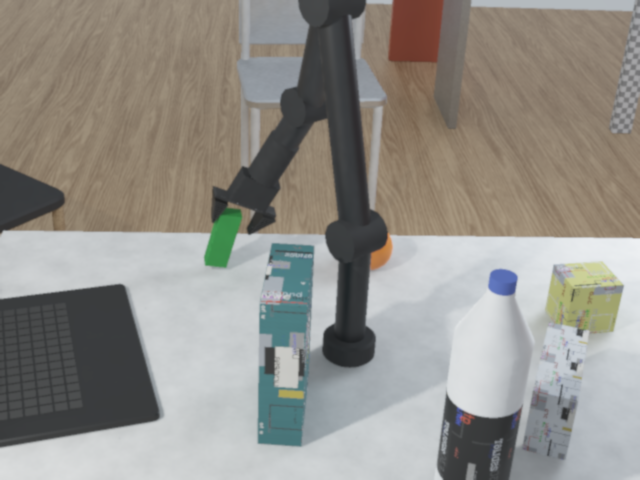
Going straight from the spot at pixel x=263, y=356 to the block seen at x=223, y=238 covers 0.43 m.
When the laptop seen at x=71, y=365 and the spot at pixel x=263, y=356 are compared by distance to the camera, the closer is the spot at pixel x=263, y=356.
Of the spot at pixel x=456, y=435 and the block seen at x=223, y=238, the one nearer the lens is the spot at pixel x=456, y=435.
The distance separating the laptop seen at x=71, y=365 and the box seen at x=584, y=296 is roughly 0.77 m.
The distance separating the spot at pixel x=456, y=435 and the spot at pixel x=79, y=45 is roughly 4.04 m.
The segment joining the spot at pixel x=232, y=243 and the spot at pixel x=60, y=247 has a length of 0.32 m.
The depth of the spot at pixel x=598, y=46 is 5.06 m.
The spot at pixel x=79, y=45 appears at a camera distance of 4.69 m.
